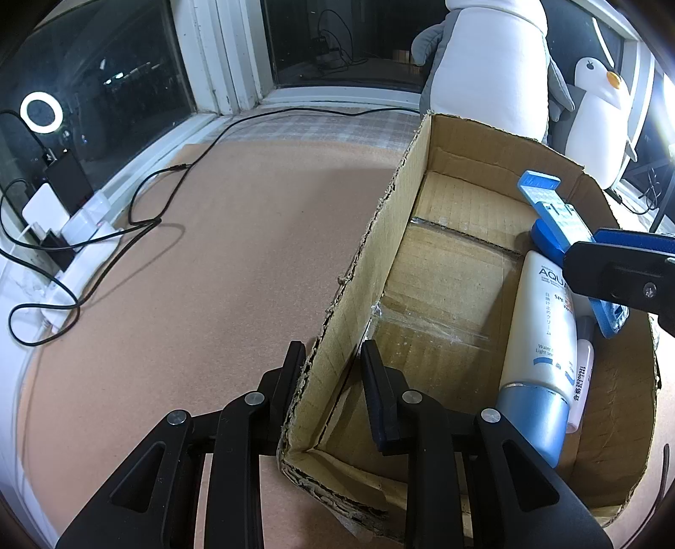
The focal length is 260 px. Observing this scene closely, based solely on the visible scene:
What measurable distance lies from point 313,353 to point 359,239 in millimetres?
123

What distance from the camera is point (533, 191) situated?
8.7 cm

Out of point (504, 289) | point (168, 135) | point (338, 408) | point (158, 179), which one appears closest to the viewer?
point (338, 408)

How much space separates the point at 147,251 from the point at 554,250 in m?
0.340

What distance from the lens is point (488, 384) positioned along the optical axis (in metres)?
0.113

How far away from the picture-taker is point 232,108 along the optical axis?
1.255 feet

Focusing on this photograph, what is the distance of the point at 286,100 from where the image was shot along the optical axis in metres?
0.390

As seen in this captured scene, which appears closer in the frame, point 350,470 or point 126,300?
point 350,470

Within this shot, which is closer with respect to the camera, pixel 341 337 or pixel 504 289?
pixel 341 337

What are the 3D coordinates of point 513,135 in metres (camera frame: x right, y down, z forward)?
(0.155, -0.124, 0.167)

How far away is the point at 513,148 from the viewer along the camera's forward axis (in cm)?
17.5

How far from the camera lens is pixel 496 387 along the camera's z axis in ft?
0.366

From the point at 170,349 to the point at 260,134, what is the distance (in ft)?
1.002

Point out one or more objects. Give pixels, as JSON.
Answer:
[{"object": "cardboard box", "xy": [376, 254]}, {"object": "small pink tube", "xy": [582, 373]}, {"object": "blue phone stand", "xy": [558, 224]}]

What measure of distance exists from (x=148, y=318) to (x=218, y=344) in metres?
0.068

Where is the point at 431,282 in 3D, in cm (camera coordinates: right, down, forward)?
(5.8, 0.5, 15.4)

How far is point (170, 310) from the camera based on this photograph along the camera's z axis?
15.7 centimetres

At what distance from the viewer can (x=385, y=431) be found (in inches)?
2.56
